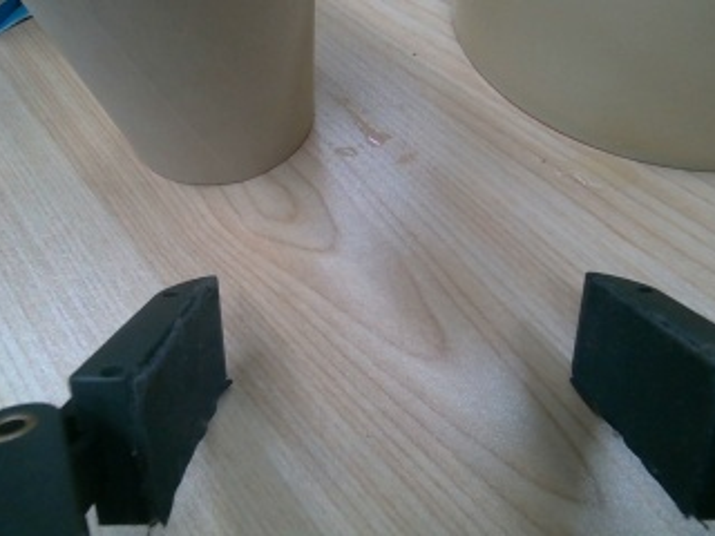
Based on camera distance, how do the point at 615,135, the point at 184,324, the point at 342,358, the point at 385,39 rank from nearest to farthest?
the point at 184,324 < the point at 342,358 < the point at 615,135 < the point at 385,39

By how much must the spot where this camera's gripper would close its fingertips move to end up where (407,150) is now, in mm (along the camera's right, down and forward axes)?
(5, -39, 23)

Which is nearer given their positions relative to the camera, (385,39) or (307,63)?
(307,63)

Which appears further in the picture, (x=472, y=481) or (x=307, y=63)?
(x=307, y=63)

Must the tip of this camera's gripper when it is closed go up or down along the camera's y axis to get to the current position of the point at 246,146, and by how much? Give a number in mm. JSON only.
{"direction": "up", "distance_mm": 37}

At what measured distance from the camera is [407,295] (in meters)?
0.113

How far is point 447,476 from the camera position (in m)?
0.093

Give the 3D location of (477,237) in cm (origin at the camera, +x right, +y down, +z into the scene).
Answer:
(3.0, -0.7, 12.1)

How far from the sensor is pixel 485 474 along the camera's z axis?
0.093m

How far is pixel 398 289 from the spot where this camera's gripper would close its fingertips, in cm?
0.2

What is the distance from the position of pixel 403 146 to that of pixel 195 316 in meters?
0.082

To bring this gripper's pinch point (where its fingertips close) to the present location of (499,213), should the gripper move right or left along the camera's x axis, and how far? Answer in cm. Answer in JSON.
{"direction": "right", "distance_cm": 2.8}

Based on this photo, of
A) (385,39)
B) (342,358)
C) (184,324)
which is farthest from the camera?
(385,39)

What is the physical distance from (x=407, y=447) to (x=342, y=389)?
0.057 feet

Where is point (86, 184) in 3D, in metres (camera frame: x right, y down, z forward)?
(-0.073, -0.023, 0.130)

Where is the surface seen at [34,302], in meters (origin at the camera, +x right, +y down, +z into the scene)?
(-0.075, 0.008, 0.112)

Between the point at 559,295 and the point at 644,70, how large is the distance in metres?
0.057

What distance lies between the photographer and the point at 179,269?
117 mm

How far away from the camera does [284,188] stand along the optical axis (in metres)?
0.129

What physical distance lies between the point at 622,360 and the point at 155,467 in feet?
0.223

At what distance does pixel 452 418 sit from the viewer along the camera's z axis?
99 millimetres

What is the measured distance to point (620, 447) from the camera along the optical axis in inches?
3.77

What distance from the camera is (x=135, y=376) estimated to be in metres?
0.059

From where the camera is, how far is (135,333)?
6.8 cm

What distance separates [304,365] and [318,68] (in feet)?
0.317

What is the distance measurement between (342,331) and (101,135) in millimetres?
93

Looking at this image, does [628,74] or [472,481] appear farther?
[628,74]
